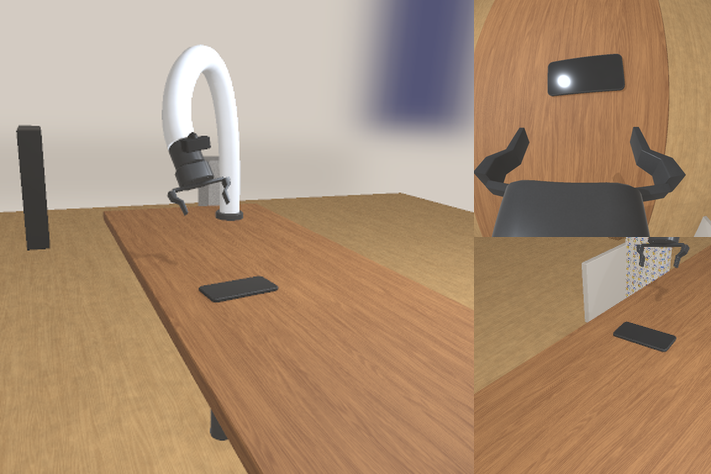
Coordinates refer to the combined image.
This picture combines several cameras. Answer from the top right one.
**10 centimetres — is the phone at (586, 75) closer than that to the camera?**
No.

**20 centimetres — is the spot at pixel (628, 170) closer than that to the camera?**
No.

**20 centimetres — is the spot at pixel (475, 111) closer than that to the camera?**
No.

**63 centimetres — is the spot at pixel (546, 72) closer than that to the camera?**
Yes.

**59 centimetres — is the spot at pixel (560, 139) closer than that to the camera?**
Yes.

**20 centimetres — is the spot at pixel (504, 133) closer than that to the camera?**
No.

